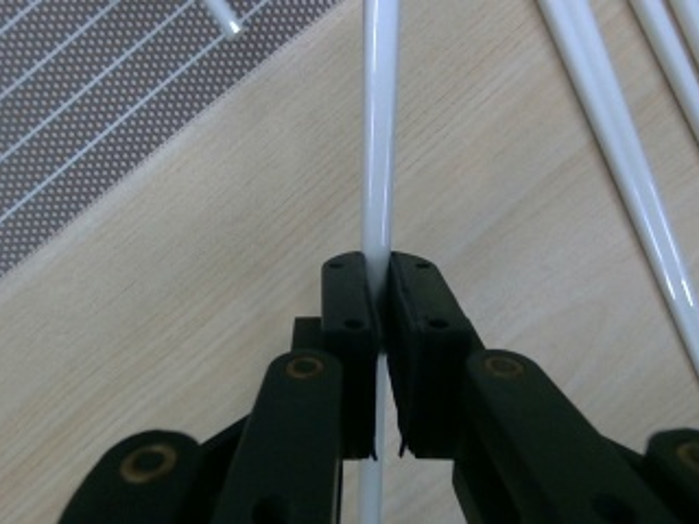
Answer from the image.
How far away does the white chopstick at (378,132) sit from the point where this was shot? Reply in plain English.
Estimated at 8.9 cm.
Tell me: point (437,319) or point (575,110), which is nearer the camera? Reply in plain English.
The nearer one is point (437,319).
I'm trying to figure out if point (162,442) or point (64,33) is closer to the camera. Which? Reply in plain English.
Point (162,442) is in front.
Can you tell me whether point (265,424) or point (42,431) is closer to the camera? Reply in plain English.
Should be point (265,424).
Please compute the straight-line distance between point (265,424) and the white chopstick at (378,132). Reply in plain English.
Looks like 5.6 cm.
